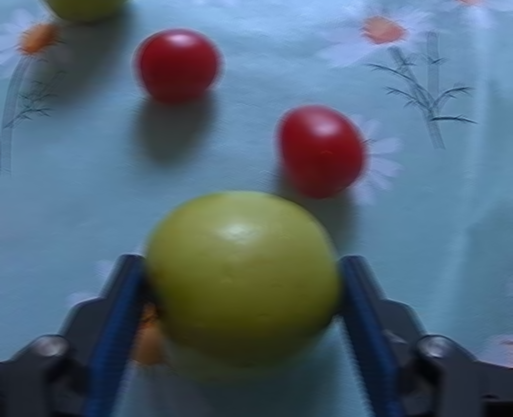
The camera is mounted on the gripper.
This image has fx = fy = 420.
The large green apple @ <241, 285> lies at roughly 4 inches from the camera.
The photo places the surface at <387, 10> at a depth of 8 inches.
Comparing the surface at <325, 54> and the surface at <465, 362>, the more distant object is the surface at <325, 54>.
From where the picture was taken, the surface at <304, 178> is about 6 inches away.
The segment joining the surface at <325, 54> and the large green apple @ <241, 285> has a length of 5 inches.
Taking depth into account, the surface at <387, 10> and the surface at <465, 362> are 7 inches apart.
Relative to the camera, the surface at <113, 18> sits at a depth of 7 inches.
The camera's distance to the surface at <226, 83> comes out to 7 inches.
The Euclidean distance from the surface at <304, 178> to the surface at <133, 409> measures 4 inches.
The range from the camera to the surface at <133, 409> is 5 inches.
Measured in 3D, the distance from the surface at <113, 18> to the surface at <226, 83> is 3 inches.
